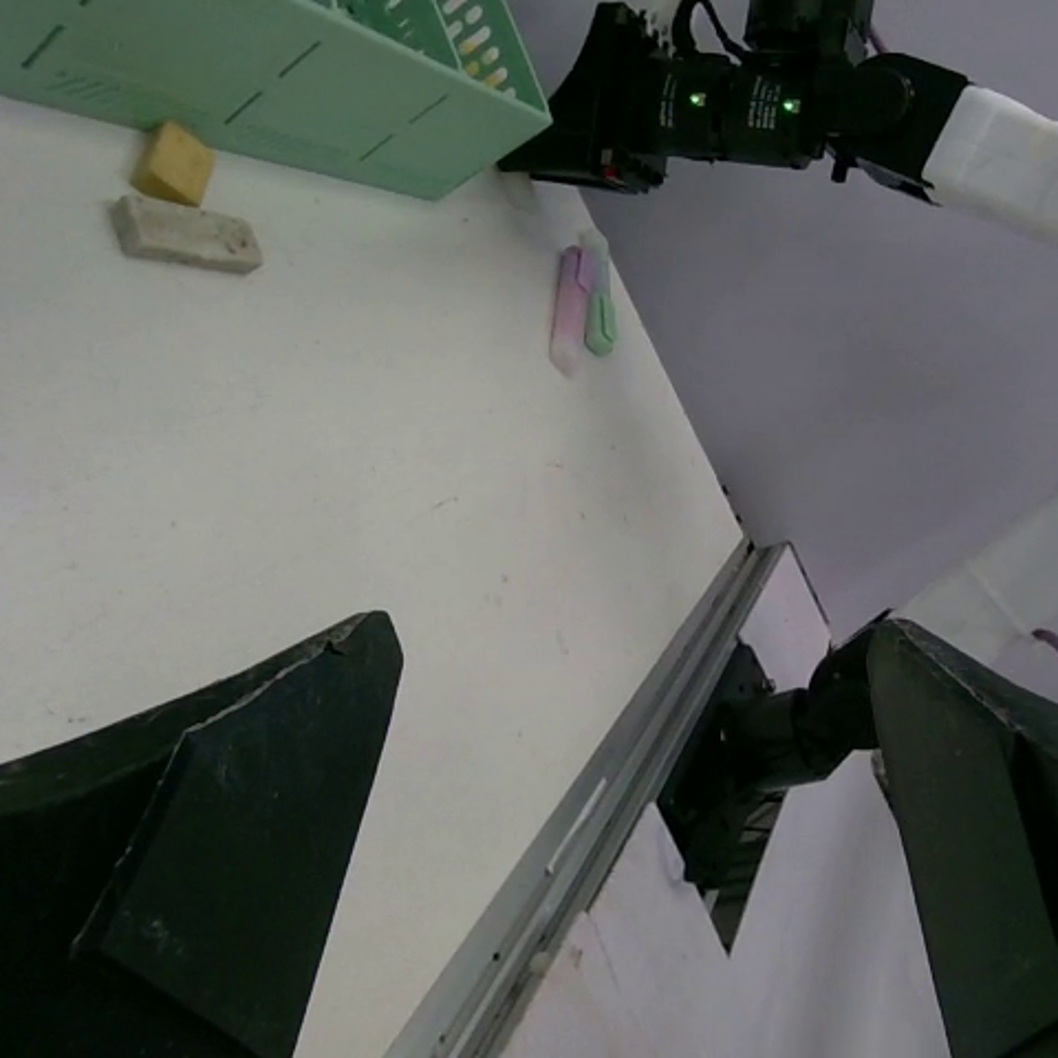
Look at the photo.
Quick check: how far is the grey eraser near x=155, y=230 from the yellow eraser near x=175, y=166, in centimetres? 3.4 cm.
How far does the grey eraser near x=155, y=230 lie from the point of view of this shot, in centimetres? 31.9 cm.
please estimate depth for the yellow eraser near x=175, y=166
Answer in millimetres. 334 mm.
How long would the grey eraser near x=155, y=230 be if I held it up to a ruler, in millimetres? 54 mm.
